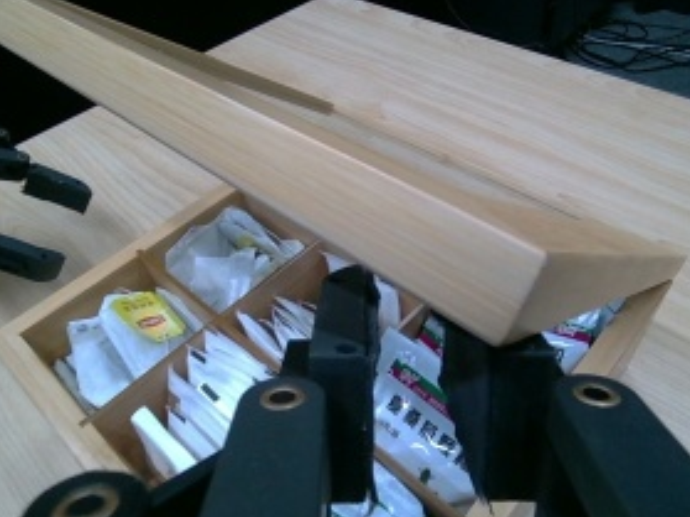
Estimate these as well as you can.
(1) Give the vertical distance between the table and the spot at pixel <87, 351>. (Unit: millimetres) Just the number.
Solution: 61
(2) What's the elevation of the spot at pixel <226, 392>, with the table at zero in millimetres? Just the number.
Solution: 71
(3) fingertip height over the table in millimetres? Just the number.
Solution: 179
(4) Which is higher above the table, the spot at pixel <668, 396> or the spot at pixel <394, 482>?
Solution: spot at pixel <394, 482>
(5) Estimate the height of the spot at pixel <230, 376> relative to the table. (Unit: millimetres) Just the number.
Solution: 74
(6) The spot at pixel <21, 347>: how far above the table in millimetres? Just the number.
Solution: 74
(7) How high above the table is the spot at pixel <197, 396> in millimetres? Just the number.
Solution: 69
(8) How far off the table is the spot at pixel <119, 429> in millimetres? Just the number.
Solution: 64
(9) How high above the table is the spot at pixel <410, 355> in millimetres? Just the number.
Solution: 79
